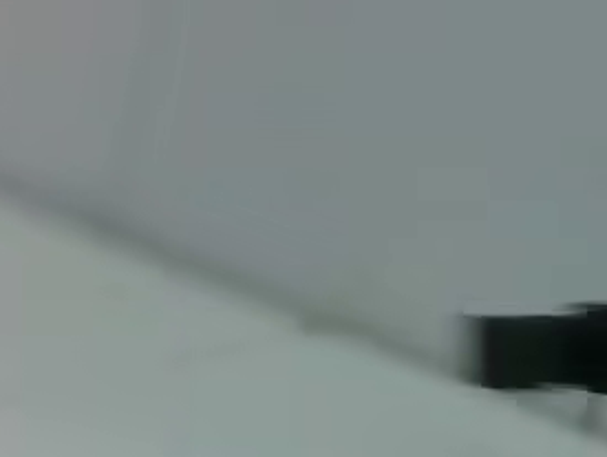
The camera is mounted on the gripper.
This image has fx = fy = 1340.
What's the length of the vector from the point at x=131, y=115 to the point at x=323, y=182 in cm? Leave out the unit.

15.6

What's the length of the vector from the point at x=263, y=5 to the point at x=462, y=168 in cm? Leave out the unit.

17.7

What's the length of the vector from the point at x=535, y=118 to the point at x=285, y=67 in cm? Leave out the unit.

17.3

